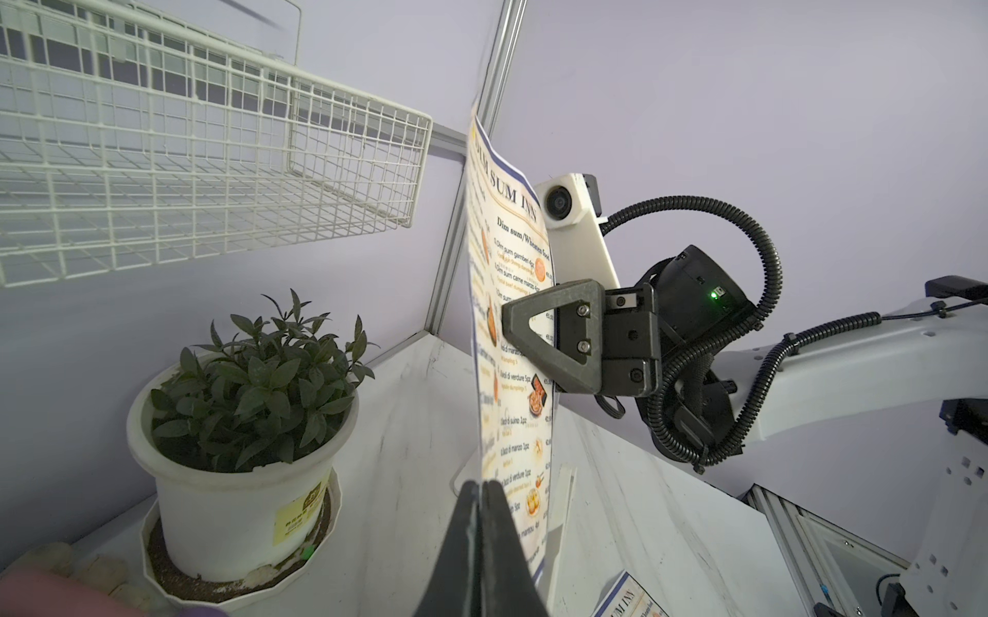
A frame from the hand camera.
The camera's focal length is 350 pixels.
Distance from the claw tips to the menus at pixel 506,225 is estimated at 13.0 centimetres.
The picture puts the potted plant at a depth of 25.2 centimetres.
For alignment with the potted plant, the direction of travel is left.
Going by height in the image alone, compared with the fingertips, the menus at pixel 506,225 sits higher.
